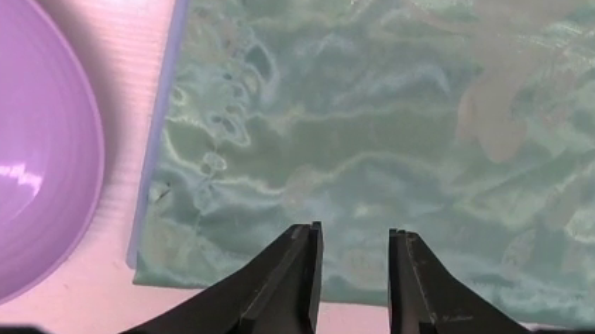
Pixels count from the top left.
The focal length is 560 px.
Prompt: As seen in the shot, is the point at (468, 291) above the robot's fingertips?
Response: no

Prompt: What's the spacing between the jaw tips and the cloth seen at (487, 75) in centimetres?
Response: 20.6 centimeters

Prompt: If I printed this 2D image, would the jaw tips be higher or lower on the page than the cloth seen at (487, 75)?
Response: lower

